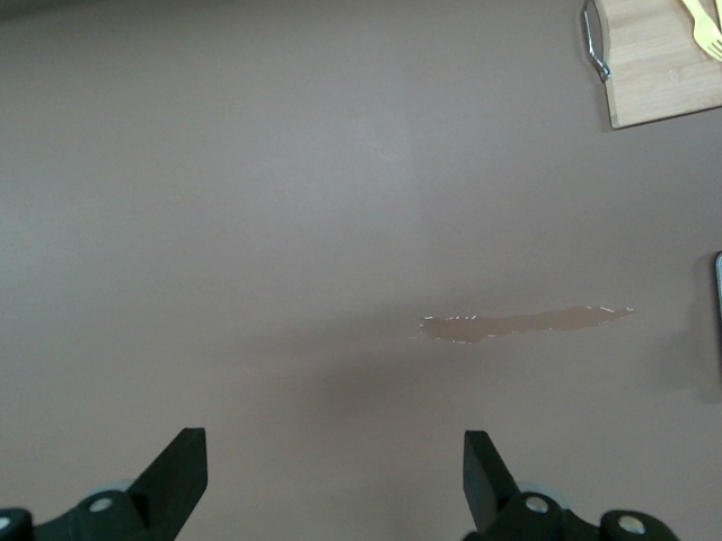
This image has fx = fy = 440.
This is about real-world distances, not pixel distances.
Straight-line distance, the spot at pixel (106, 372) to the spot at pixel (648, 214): seventy-six centimetres.
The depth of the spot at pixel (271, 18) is fifty-four centimetres.
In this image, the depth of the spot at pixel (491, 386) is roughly fifty-nine centimetres.
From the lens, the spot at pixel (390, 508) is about sixty-two centimetres away.
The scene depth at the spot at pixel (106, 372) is sixty centimetres.
